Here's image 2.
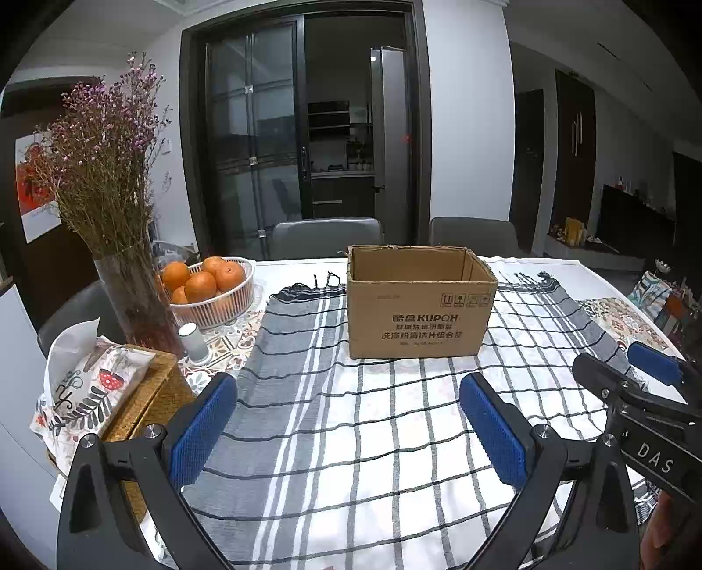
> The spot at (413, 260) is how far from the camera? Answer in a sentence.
The depth is 499 millimeters.
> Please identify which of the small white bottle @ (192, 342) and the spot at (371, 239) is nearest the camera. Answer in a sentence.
That would be the small white bottle @ (192, 342).
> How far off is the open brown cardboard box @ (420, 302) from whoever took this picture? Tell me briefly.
Roughly 380 millimeters from the viewpoint.
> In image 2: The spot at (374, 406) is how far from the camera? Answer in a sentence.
The camera is 363 millimeters from the spot at (374, 406).
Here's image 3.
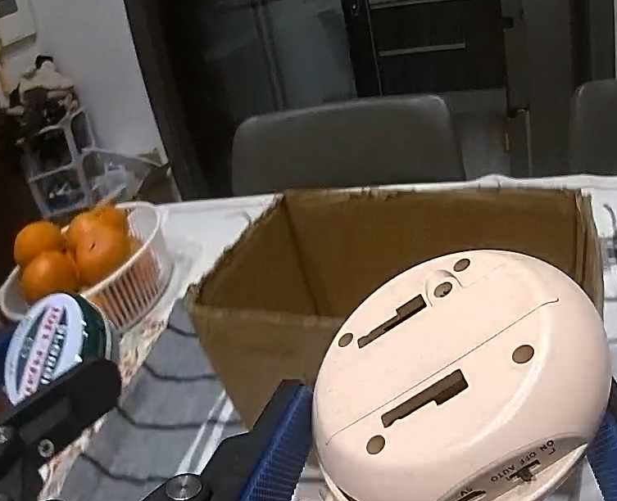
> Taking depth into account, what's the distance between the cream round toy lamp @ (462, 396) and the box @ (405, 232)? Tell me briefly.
Around 289 millimeters.
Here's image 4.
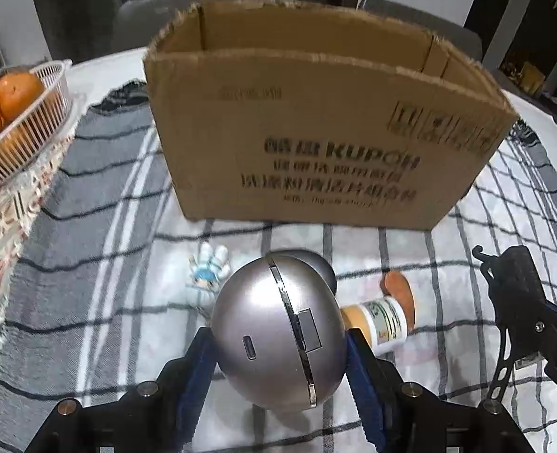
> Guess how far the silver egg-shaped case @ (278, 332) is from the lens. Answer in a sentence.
The depth is 97 millimeters.
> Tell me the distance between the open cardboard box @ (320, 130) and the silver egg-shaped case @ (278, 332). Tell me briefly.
Best guess: 113 millimeters.
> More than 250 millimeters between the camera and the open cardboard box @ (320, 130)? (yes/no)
no
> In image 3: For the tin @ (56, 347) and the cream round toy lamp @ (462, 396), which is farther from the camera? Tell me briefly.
The tin.
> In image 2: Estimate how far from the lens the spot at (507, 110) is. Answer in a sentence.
The camera is 1164 millimeters from the spot at (507, 110).
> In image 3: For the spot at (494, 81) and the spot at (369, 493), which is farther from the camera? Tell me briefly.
The spot at (494, 81).
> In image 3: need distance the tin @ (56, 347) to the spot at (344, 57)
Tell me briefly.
Around 1560 millimeters.
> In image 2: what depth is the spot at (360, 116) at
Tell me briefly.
About 2957 millimeters.
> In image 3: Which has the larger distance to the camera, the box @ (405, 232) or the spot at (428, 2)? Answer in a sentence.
The spot at (428, 2) is farther.
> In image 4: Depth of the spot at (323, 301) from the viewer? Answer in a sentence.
Its depth is about 103 millimeters.
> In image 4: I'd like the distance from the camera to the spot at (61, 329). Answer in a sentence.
Its depth is about 181 millimeters.
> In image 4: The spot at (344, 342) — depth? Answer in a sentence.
The spot at (344, 342) sits about 101 millimeters away.
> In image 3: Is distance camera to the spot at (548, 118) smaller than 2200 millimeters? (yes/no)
yes
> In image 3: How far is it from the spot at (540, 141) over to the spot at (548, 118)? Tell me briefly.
Roughly 93 millimeters.
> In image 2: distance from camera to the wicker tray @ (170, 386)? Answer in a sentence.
It's about 297 millimeters away.
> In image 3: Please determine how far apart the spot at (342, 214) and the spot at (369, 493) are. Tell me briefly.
Around 303 millimeters, point to point.
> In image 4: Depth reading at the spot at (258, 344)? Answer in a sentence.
I'd say 96 millimeters.
